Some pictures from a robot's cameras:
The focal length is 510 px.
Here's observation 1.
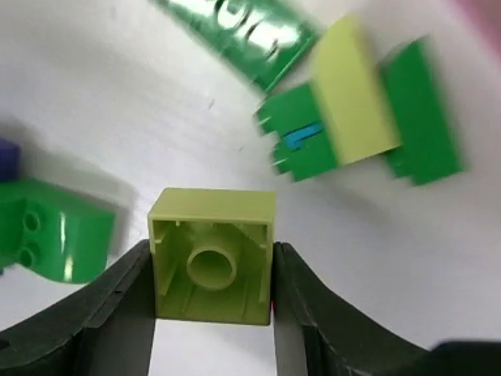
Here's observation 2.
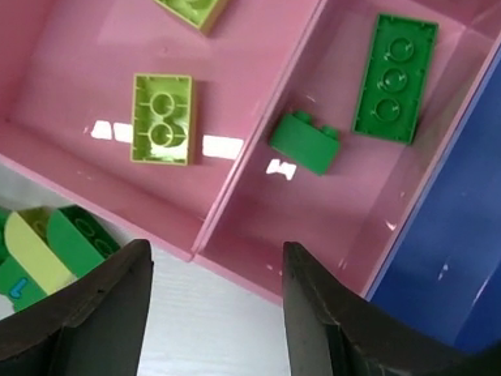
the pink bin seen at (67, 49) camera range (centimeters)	29.6
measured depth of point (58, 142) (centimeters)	30.0
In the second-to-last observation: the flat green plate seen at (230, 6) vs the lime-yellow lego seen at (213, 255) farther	flat green plate
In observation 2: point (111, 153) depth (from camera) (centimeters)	29.7
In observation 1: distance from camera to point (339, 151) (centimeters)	17.9
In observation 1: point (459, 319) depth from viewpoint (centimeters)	22.1
